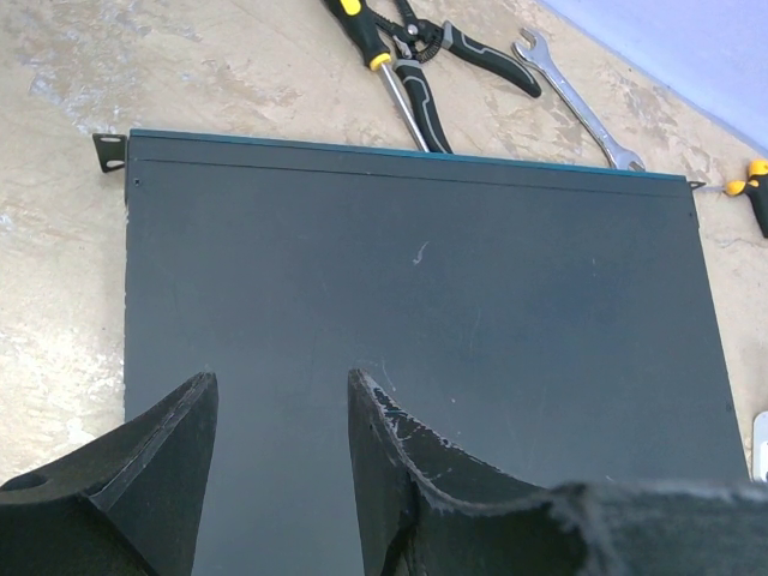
[request] How far is the yellow-handled screwdriver seen at (360, 24) from where the fingertips are? Use a full sentence.
[reply] From the end effector fingertips to the yellow-handled screwdriver seen at (360, 24) it is 34.5 cm.
[request] From the fingertips, how far forward (along the gripper axis) is the plain steel spanner? Use a full sentence.
[reply] Along the gripper's pointing direction, the plain steel spanner lies ahead of the fingertips by 38.7 cm.
[request] sideways move needed to align with the plain steel spanner? Use a full sentence.
[reply] Lining my fingers up with the plain steel spanner takes a sideways move of 20.9 cm right.
